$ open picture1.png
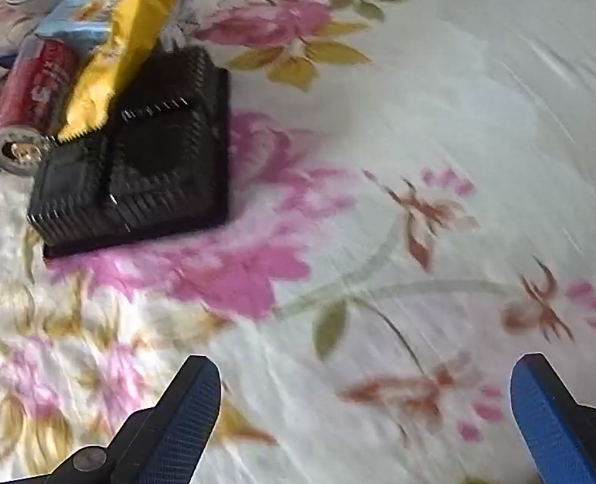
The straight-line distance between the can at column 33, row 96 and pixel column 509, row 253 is 284mm.
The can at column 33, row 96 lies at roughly 256mm from the camera.
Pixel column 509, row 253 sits 204mm from the camera.
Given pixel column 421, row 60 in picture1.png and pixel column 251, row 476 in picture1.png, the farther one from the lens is pixel column 421, row 60 in picture1.png.
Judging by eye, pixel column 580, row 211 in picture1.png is 206mm from the camera.
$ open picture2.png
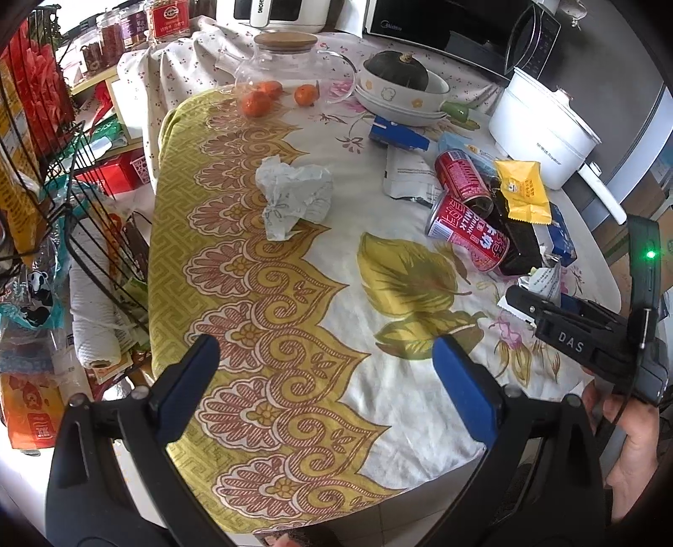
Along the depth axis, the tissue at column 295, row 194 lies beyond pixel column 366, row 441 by 49mm.
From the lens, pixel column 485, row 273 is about 244mm away.
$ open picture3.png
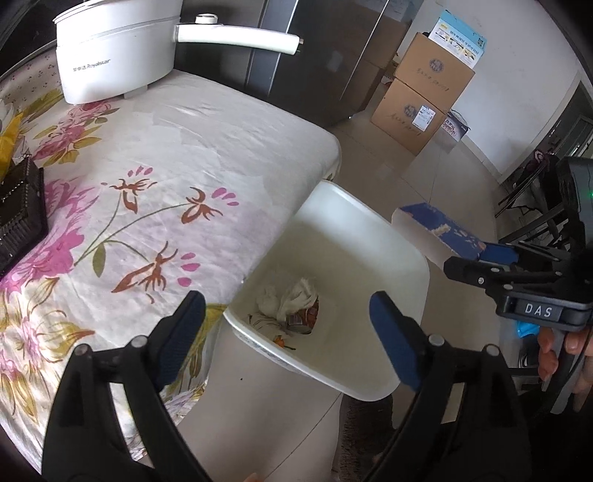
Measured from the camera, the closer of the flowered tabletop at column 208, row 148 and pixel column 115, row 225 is pixel column 115, row 225.
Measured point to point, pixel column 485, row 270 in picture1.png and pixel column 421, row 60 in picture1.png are 139mm apart.
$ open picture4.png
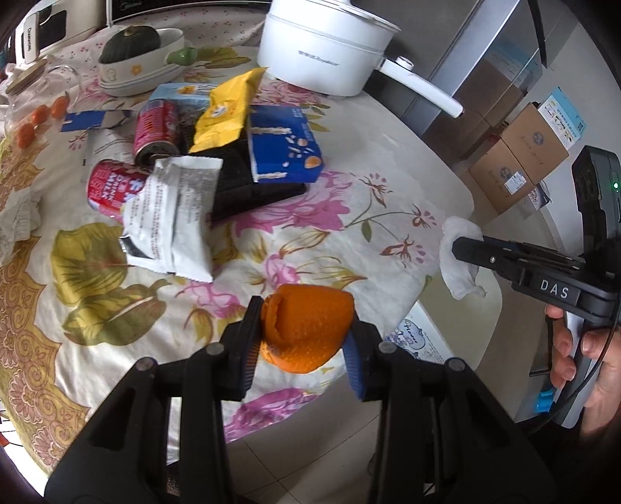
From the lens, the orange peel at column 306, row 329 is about 96mm away.
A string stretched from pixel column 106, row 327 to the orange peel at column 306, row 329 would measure 167mm.
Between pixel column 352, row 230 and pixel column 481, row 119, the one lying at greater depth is pixel column 481, row 119.
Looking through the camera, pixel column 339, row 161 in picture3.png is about 294mm away.
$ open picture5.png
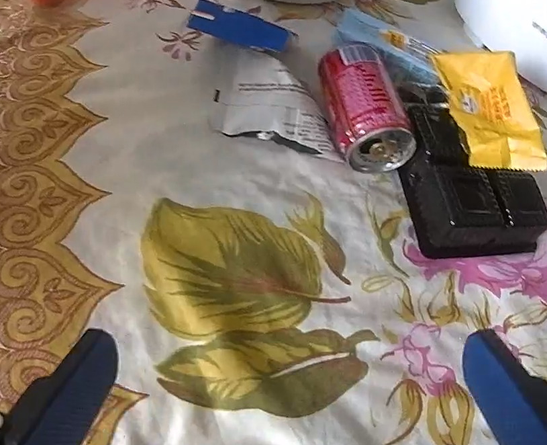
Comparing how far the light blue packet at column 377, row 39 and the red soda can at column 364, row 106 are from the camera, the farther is the light blue packet.
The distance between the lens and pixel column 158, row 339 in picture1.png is 216mm.
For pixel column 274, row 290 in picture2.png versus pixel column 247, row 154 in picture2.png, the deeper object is pixel column 247, row 154 in picture2.png.
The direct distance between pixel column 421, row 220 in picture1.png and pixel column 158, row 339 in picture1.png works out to 136mm.
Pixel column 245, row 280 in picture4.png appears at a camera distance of 193mm.
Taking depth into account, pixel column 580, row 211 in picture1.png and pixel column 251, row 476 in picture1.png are 196mm apart.
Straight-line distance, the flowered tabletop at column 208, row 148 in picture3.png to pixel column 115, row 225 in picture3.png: 119mm.
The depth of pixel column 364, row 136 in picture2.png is 330mm.
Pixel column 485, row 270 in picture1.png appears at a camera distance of 202mm.
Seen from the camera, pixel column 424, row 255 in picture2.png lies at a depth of 244mm.
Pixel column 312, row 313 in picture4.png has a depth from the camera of 100mm.
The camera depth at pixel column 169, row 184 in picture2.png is 244mm.
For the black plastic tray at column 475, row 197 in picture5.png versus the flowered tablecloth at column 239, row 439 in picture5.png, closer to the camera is the flowered tablecloth.
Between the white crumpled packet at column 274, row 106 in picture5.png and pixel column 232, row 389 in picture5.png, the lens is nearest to pixel column 232, row 389 in picture5.png.
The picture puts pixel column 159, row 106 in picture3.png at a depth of 237mm.
